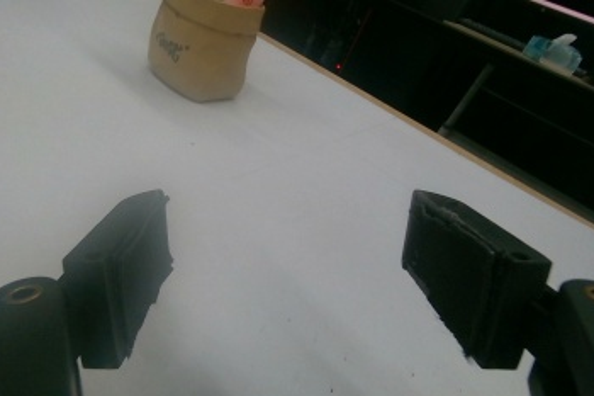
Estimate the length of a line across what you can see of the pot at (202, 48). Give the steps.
Physical size ~ 8.3 cm
Opposite edges: (148, 50), (250, 50)
Size in pixels = 250 - 148 = 102 px
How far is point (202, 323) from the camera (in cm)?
14.4
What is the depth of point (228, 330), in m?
0.145
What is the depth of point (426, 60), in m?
1.563
